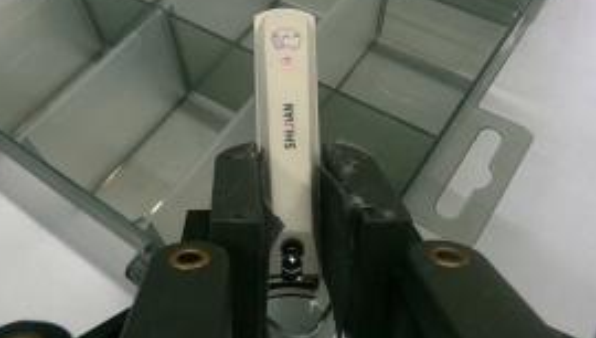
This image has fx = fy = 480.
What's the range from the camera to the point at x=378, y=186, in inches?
roughly 3.4 in

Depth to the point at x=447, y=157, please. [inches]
roughly 5.2 in

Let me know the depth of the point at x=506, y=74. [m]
roughly 0.195 m

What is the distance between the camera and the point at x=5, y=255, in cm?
roughly 15.4 cm

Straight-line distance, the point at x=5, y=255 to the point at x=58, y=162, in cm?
roughly 4.1 cm

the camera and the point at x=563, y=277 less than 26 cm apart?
yep

